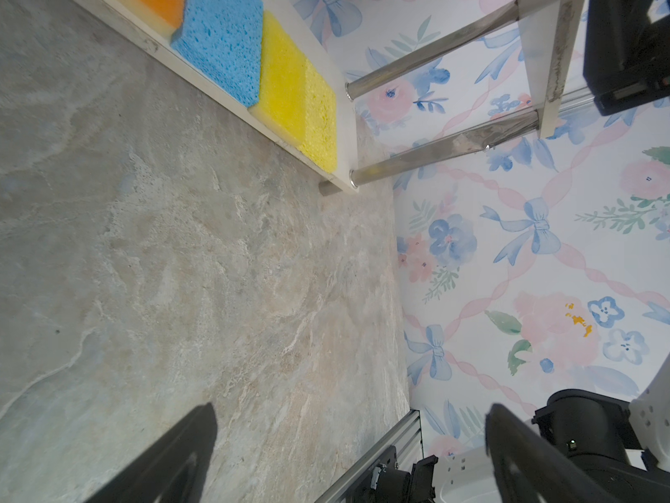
The Euclidean distance from the gripper fingertips to the blue sponge at (218, 37) is 0.301 m.
For the TCP to aim directly at the pale yellow sponge at (279, 109), the required in-plane correction is 0.072 m left and 0.086 m up.
Only counting the approach direction, the pale yellow sponge at (279, 109) is forward of the fingertip plane by 0.278 m.
